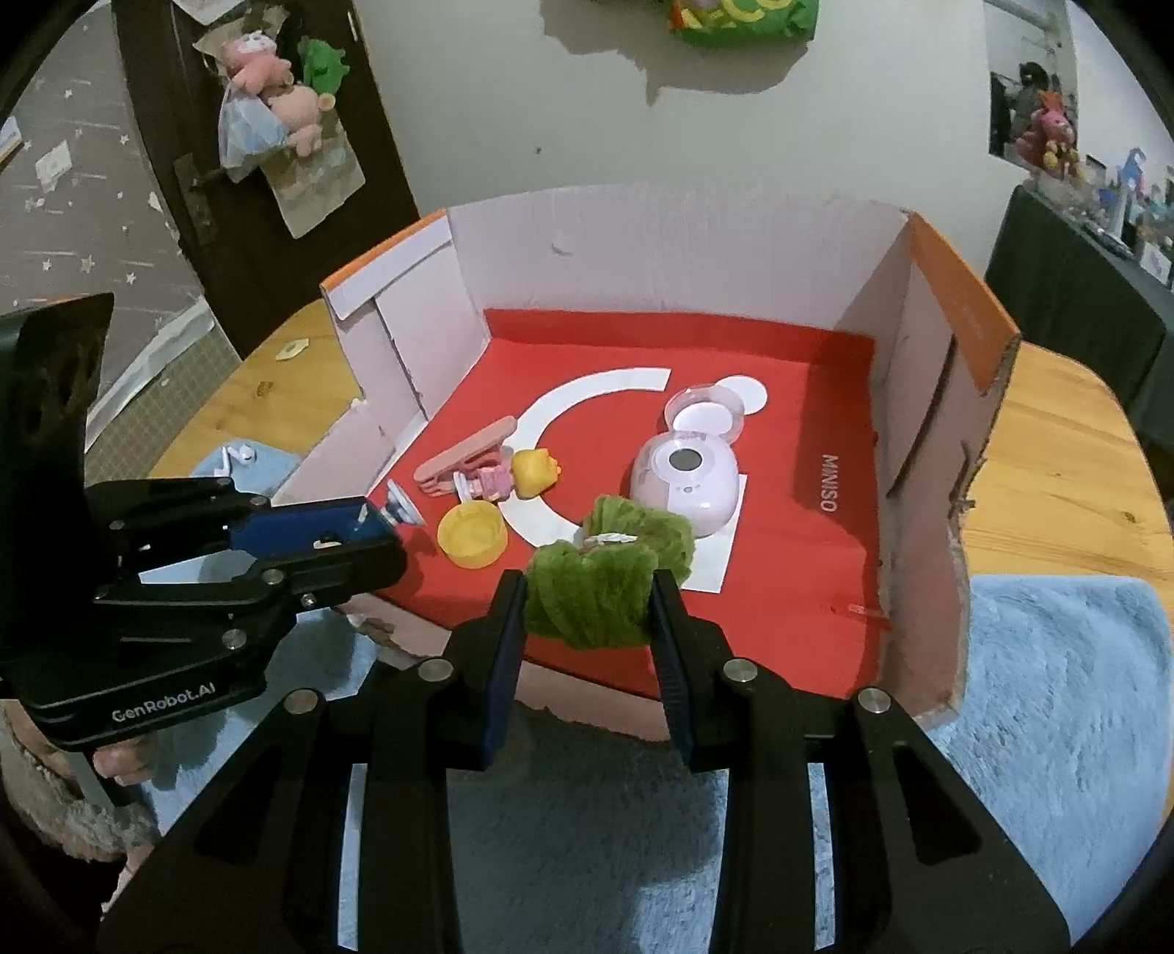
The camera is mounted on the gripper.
the fuzzy green scrunchie camera range: 0.103 m
width of the small yellow toy: 0.023 m
Euclidean the open cardboard box at (661, 250)–the yellow cap at (472, 536): 0.182 m
the yellow cap/the open cardboard box closer to camera: the yellow cap
depth at the pink clip: 0.214 m
the small yellow toy at (534, 470) / the fuzzy green scrunchie at (588, 606) distance: 0.111 m
